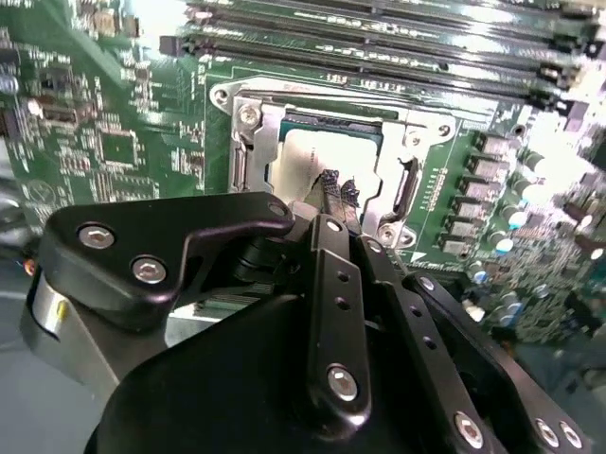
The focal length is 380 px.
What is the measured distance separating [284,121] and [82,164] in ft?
0.32

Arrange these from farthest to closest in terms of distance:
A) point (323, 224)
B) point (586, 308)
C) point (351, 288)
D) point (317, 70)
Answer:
point (586, 308) → point (317, 70) → point (323, 224) → point (351, 288)

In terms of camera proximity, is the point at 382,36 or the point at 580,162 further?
the point at 580,162

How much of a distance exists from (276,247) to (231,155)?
6.7 cm

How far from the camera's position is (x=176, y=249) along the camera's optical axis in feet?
0.26

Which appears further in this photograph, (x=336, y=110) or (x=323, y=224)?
(x=336, y=110)

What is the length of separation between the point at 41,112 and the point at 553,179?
0.22 meters

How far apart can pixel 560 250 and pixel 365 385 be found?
0.574ft

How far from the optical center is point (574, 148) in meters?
0.16

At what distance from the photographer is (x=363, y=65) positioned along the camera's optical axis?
145 millimetres

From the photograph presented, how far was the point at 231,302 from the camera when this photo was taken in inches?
7.86

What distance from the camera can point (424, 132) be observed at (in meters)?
0.16

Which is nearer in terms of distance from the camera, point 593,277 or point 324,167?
point 324,167

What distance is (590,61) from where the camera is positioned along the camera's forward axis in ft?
0.43

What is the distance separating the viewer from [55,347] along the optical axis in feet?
0.25

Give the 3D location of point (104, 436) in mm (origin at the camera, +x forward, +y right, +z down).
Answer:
(49, -26, 28)

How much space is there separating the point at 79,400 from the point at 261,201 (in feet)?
0.42

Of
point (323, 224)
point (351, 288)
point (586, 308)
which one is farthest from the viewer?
point (586, 308)

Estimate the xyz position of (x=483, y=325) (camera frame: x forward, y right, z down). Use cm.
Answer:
(21.8, 10.6, 5.9)

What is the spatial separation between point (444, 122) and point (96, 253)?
141 mm

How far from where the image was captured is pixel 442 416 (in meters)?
0.07

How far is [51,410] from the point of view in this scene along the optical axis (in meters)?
0.16

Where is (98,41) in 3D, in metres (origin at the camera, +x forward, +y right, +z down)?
(0.145, -0.079, -0.072)
